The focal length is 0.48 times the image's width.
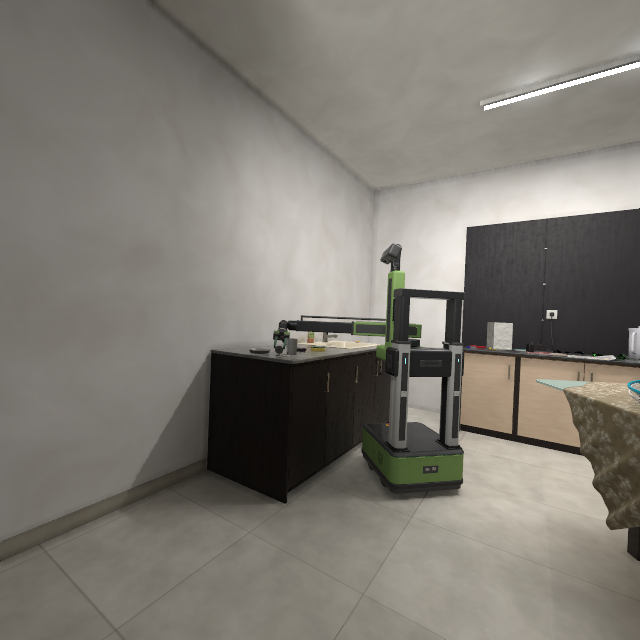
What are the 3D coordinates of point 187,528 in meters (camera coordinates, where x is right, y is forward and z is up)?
(-0.639, 1.573, -1.005)

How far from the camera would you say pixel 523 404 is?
2.853 m

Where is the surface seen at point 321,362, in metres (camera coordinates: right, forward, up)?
(0.009, 2.066, -0.269)

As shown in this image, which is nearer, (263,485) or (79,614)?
(79,614)

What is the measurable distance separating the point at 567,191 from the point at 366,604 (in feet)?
12.167

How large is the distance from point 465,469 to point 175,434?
1.979 m

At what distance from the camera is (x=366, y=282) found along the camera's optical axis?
13.570ft

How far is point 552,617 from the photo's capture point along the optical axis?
46.11 inches

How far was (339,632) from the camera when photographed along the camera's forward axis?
3.555ft

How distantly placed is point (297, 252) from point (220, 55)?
1.436 m

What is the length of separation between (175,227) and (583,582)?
2.586 metres

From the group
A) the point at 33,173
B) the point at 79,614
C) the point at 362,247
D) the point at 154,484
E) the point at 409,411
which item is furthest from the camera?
the point at 362,247

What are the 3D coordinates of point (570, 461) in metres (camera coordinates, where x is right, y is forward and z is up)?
(1.949, 2.538, -1.101)

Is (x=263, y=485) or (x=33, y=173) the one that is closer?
(x=33, y=173)

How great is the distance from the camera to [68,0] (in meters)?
1.447

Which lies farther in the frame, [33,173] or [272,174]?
[272,174]

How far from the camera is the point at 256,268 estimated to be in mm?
2490

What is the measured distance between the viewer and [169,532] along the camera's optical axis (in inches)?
60.61

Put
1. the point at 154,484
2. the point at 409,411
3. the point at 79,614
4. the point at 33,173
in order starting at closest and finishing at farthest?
the point at 79,614 → the point at 33,173 → the point at 154,484 → the point at 409,411

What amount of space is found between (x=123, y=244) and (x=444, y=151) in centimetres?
295.1

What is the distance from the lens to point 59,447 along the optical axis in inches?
58.37

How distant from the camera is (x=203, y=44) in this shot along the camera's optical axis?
2018 mm

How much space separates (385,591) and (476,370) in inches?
88.60
